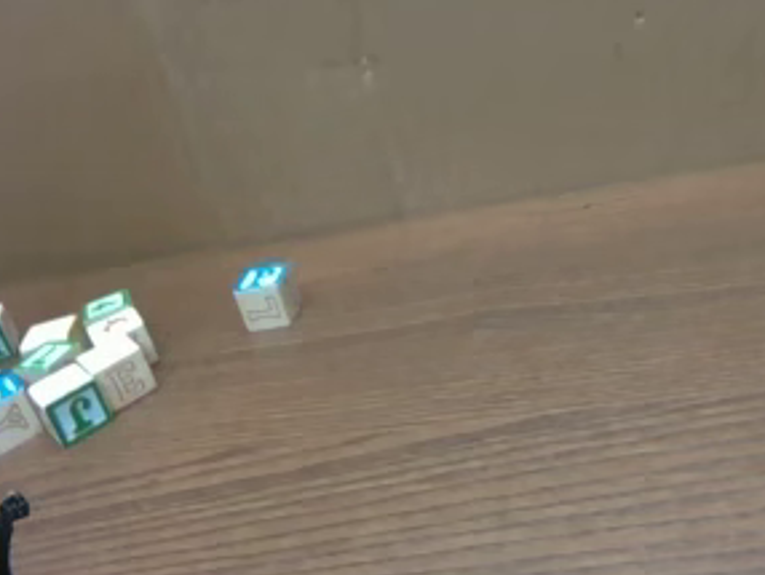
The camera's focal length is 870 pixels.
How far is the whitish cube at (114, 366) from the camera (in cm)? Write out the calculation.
Real span ≈ 4.1 cm
Edge pixels: (99, 343), (138, 400)
Span in pixels = √((138 − 99)² + (400 − 343)²) = 69 px
Depth = focal length × real span / span in pixels = 870 × 4.1 / 69 = 51.7 cm
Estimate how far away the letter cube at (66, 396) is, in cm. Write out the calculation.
Real span ≈ 3.7 cm
Edge pixels: (54, 375), (88, 433)
Span in pixels = √((88 − 54)² + (433 − 375)²) = 67 px
Depth = focal length × real span / span in pixels = 870 × 3.7 / 67 = 48.0 cm
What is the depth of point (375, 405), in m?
0.45
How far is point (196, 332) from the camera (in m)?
0.57
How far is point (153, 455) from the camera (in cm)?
45.3
